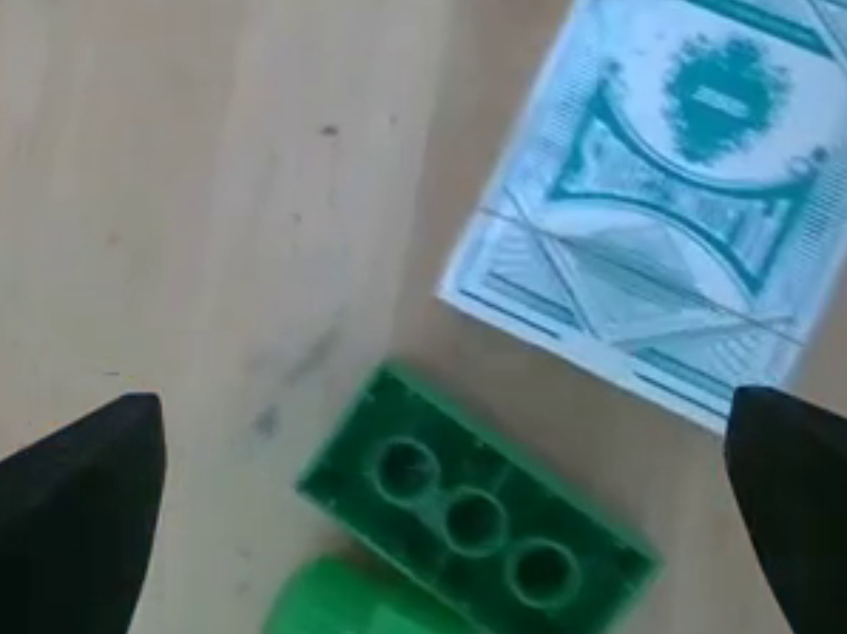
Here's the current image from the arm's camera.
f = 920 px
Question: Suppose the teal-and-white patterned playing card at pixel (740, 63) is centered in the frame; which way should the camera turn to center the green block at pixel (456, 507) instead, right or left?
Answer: left

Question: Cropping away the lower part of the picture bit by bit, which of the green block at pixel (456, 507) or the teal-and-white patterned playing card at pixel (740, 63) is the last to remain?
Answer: the teal-and-white patterned playing card

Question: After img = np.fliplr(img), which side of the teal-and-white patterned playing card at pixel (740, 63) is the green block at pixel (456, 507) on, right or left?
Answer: right

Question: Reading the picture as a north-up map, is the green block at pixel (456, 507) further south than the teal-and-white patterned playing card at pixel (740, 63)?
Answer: yes

